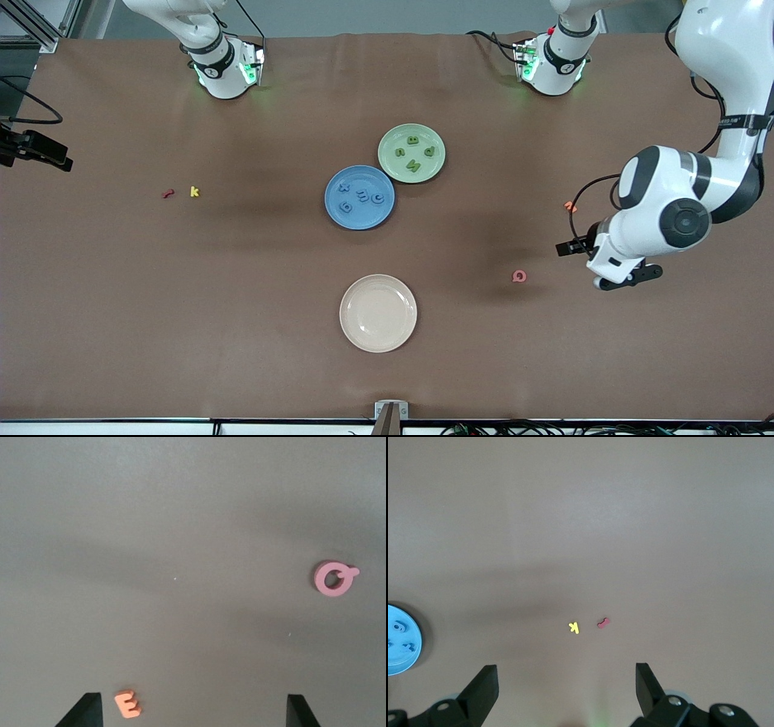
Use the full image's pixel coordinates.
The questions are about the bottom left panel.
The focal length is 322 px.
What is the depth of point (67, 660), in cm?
35.8
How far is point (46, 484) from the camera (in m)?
0.30
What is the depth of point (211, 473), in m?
0.28
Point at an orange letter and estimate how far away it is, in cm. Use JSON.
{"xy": [126, 704], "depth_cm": 36.1}
